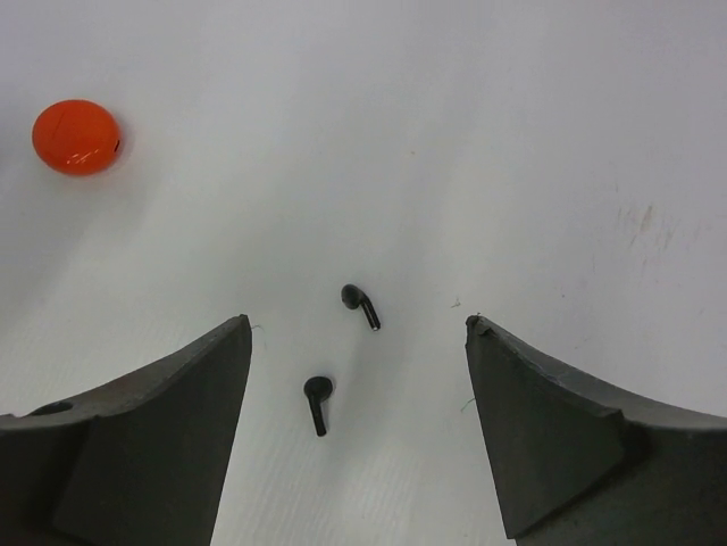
(1) How far is the spot at (x=351, y=172) from me, looking through this camera?
Solution: 0.296 m
(2) In this picture, how far from the camera is the spot at (x=333, y=428)?
Solution: 0.252 m
(3) Say the depth of the spot at (x=453, y=22).
Solution: 0.336 m
(4) What's the distance to the spot at (x=504, y=143) from the camera position?
Solution: 0.312 m
(5) Depth order question: does the spot at (x=194, y=446) come after the spot at (x=521, y=199) going away from the camera?
Solution: No
(6) how about the spot at (x=574, y=193), is it farther than 0.15 m from the camera
Solution: Yes
